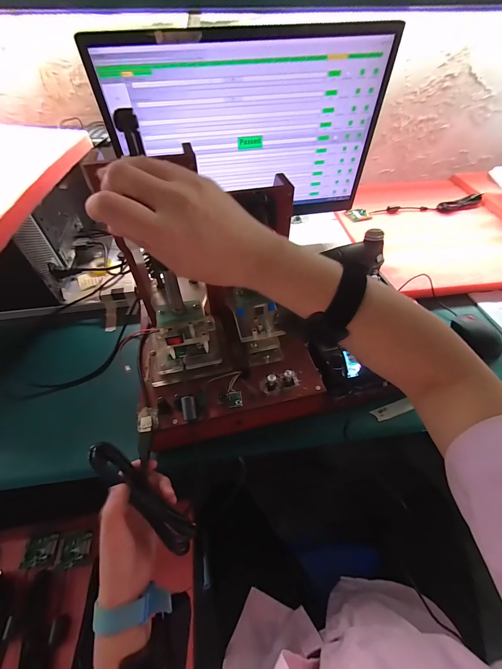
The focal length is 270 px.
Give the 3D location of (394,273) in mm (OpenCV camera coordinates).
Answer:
(309, -132, 590)

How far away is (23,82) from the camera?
1.954 feet

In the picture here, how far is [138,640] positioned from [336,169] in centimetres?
78.1

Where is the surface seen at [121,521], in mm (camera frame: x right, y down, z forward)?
(-132, 191, 280)

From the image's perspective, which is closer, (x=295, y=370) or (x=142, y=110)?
(x=295, y=370)

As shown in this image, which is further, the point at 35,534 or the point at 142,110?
the point at 35,534

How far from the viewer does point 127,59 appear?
40.6 centimetres

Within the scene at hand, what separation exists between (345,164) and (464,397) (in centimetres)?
54.7

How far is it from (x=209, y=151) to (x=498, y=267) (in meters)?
0.684

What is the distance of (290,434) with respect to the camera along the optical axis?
548 millimetres

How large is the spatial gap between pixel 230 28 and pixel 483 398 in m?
0.815

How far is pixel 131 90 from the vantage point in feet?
1.457

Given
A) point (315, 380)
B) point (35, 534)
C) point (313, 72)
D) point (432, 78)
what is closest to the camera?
point (315, 380)

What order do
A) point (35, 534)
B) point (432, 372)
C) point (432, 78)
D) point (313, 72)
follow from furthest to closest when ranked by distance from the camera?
point (432, 78)
point (35, 534)
point (313, 72)
point (432, 372)

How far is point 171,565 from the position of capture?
0.485 metres

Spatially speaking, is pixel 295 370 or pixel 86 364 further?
pixel 86 364

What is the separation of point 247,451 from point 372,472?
0.788 feet

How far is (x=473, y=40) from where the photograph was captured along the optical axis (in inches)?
26.17

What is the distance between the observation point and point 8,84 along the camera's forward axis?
592 mm

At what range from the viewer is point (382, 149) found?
0.783 metres

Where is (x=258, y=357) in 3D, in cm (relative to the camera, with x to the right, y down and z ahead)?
(1.1, 3.4, 41.0)

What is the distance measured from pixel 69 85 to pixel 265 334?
2.441 ft

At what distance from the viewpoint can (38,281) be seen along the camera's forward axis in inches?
19.67
